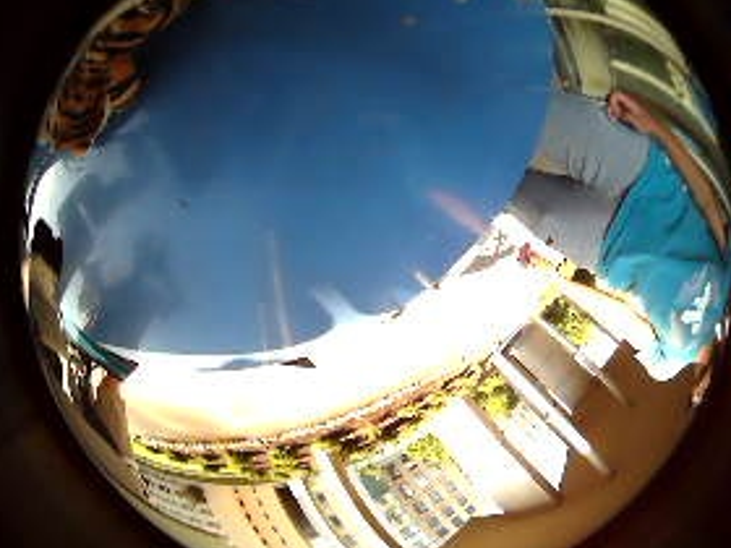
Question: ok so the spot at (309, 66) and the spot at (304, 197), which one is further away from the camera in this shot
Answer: The spot at (304, 197).

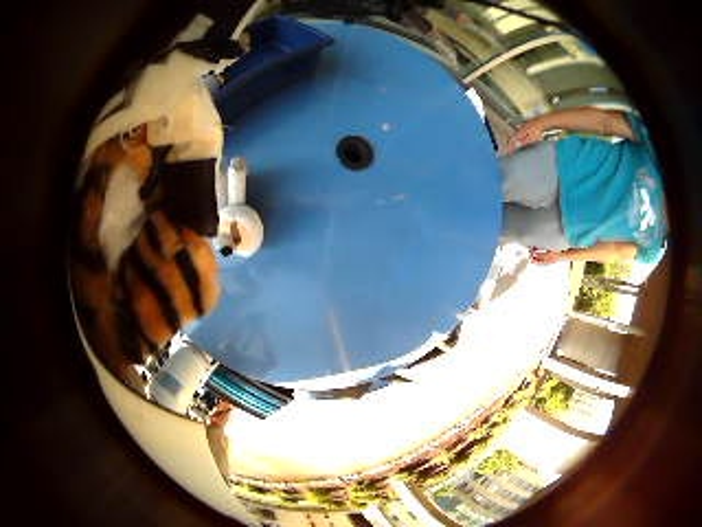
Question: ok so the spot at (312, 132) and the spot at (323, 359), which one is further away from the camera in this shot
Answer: The spot at (323, 359).

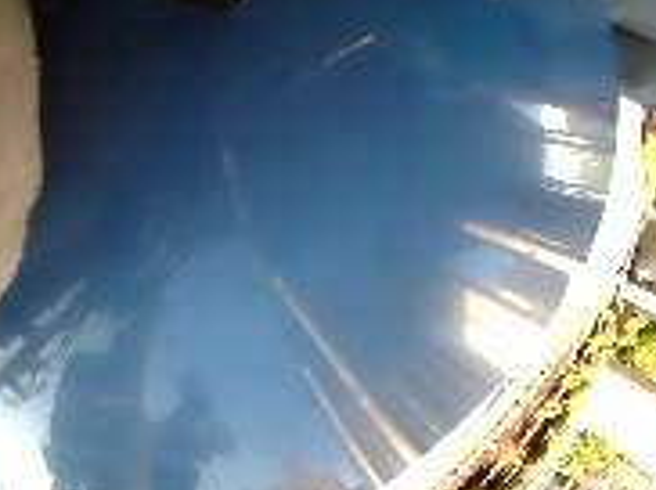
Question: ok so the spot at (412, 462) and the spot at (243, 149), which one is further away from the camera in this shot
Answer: The spot at (412, 462).

